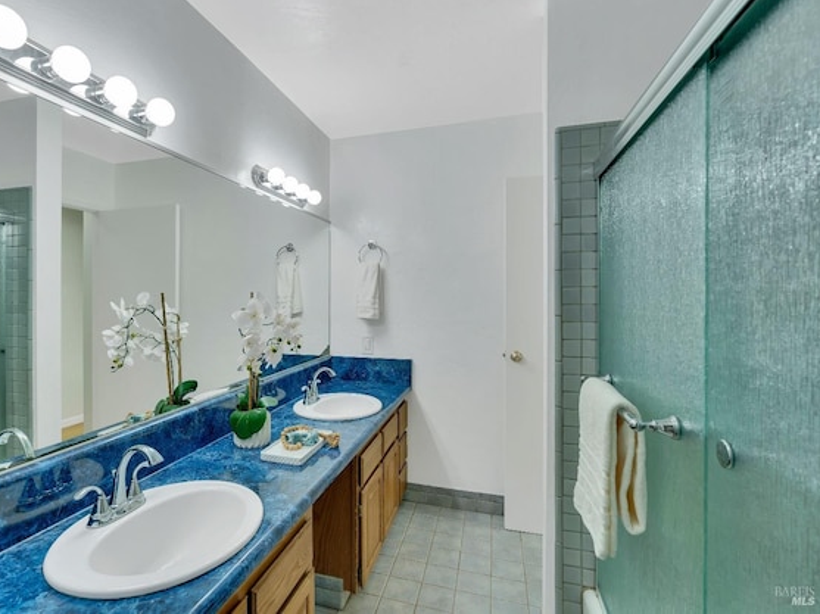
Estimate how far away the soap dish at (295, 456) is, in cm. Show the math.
Edge pixels: (260, 451), (319, 449)
Actual size ≈ 20.4 cm
Size in the image = √((319 - 260)² + (451 - 449)²) = 59 px
Focal length ≈ 390 px
Distance from the camera = focal length · actual size / size in the image = 390 · 20.4 / 59 = 134.8 cm
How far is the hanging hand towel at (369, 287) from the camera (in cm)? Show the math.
Edge pixels: (368, 260), (368, 320)
Actual size ≈ 39.4 cm
Size in the image = 320 - 260 = 60 px
Distance from the camera = focal length · actual size / size in the image = 390 · 39.4 / 60 = 256.1 cm
